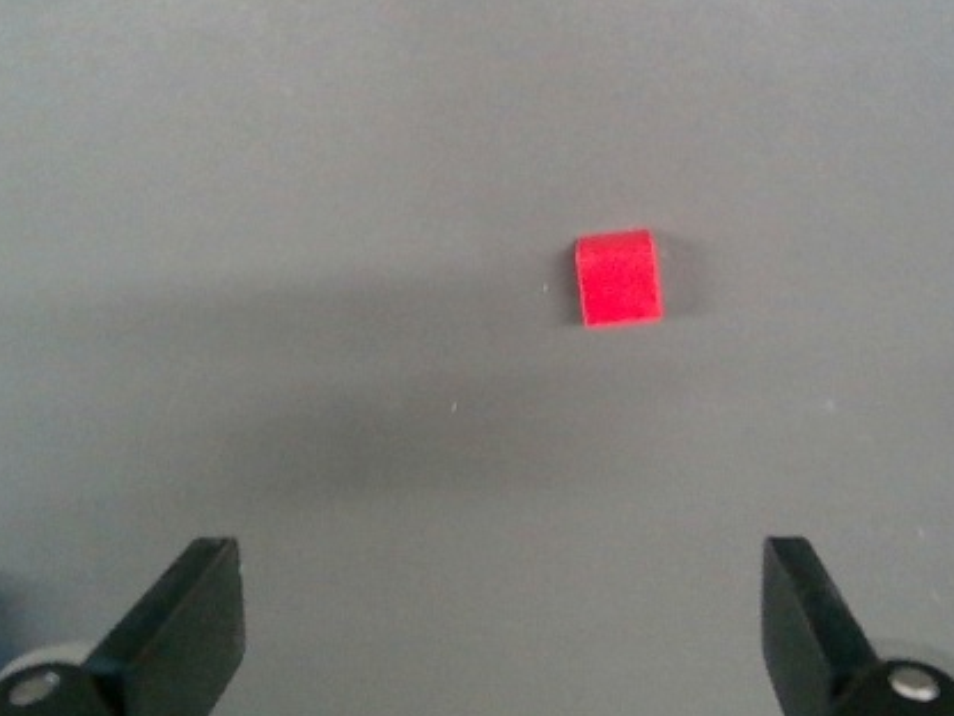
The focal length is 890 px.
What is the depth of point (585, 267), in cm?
40.7
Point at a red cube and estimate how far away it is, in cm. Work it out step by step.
Location: (620, 292)
Opposite edges: (613, 235), (623, 324)
Span in pixels = √((623 − 613)² + (324 − 235)²) = 90 px
Actual span ≈ 4.2 cm
Depth = focal length × actual span / span in pixels = 890 × 4.2 / 90 = 41.5 cm
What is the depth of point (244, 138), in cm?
43.1
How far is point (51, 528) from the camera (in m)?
0.482
